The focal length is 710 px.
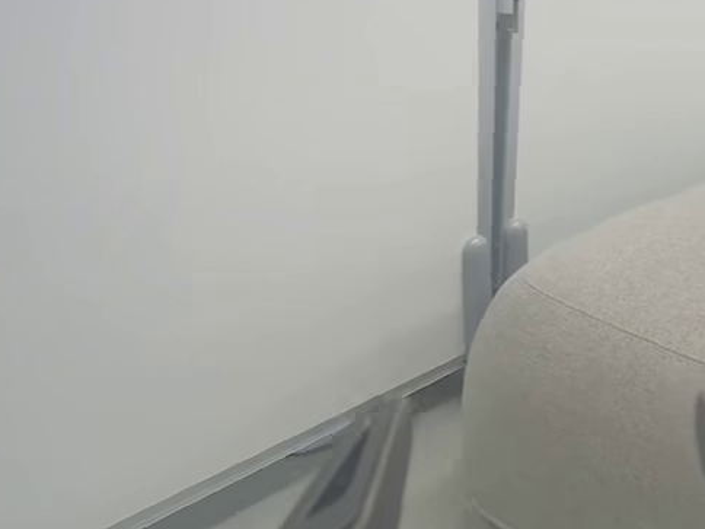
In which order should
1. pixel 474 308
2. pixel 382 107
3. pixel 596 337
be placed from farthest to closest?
pixel 474 308, pixel 382 107, pixel 596 337

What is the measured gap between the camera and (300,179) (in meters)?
0.74

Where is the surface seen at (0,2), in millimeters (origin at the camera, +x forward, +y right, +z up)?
(563, -221, 168)

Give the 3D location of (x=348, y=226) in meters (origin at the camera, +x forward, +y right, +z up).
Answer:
(0.788, -0.001, 0.038)

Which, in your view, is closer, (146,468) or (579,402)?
(579,402)

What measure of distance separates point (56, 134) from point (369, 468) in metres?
0.56

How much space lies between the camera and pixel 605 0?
0.91 meters

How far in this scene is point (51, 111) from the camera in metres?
0.60

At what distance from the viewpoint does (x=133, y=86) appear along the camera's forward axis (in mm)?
628

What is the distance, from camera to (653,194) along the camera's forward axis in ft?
3.65

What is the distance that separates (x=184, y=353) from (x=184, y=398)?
47mm

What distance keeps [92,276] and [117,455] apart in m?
0.17

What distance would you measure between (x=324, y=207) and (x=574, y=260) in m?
0.29

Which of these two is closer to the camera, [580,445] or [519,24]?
[580,445]

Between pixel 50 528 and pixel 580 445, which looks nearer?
pixel 580 445

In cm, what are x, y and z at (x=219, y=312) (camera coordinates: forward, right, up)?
(72.9, -12.0, -4.8)

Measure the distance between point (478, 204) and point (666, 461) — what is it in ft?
1.68

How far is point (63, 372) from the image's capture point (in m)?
0.66

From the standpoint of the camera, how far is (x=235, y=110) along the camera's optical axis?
67.9 cm

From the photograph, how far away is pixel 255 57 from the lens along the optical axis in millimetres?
677

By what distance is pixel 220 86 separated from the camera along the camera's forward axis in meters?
0.67

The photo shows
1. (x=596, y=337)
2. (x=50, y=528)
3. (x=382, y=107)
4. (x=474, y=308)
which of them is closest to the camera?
(x=596, y=337)

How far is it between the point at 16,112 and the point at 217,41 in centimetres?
15.9
